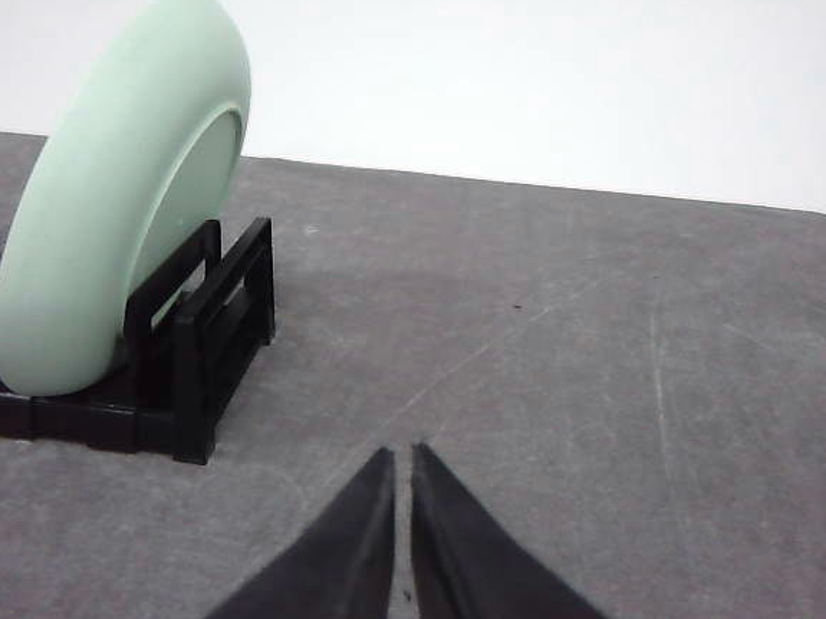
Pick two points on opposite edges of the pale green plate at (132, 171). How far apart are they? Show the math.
Physical size ≈ 17.0 cm
Opposite edges: (4, 383), (230, 21)
Size in the image = sqrt((230 - 4)^2 + (383 - 21)^2) = 427 px
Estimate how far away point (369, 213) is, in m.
0.595
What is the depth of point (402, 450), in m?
0.320
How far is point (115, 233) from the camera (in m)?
0.236
